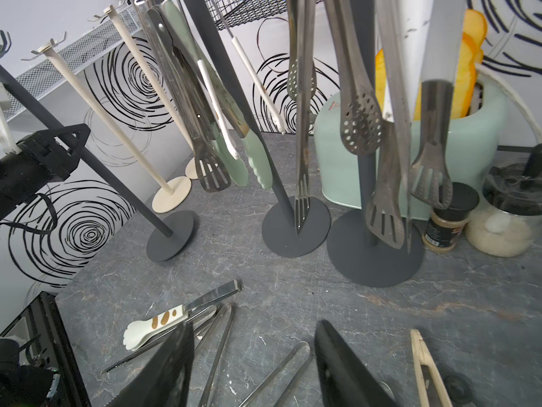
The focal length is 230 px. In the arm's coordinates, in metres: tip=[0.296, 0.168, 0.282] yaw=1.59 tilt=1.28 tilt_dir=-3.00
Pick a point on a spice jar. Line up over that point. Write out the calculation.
Spice jar: pixel (448, 221)
Spot straight below the gripper: below the image
Error right in the image ≈ 0.182 m
Error up in the image ≈ 0.155 m
Image right, in the arm's axes = (cos(yaw), sin(yaw)) = (cos(1.59), sin(1.59)) = (-0.019, 1.000)
Image up, in the arm's axes = (-sin(yaw), cos(yaw)) = (-1.000, -0.019)
Move = error right × image right + error up × image up = 0.182 × (-0.019, 1.000) + 0.155 × (-1.000, -0.019) = (-0.158, 0.179) m
New position = tip + move = (0.296, 0.168) + (-0.158, 0.179) = (0.138, 0.347) m
Distance to move = √((-0.158)² + 0.179²) = 0.239 m
Lined up before moving (within 0.02 m)? 0.239 ≥ 0.02, so no
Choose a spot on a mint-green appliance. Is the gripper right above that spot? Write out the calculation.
Mint-green appliance: pixel (473, 139)
Spot straight below the gripper: below the image
Error right in the image ≈ 0.216 m
Error up in the image ≈ 0.196 m
Image right, in the arm's axes = (cos(yaw), sin(yaw)) = (cos(1.59), sin(1.59)) = (-0.019, 1.000)
Image up, in the arm's axes = (-sin(yaw), cos(yaw)) = (-1.000, -0.019)
Move = error right × image right + error up × image up = 0.216 × (-0.019, 1.000) + 0.196 × (-1.000, -0.019) = (-0.200, 0.212) m
New position = tip + move = (0.296, 0.168) + (-0.200, 0.212) = (0.096, 0.380) m
Distance to move = √((-0.200)² + 0.212²) = 0.291 m
Lined up (within 0.02 m)? 0.291 ≥ 0.02, so no
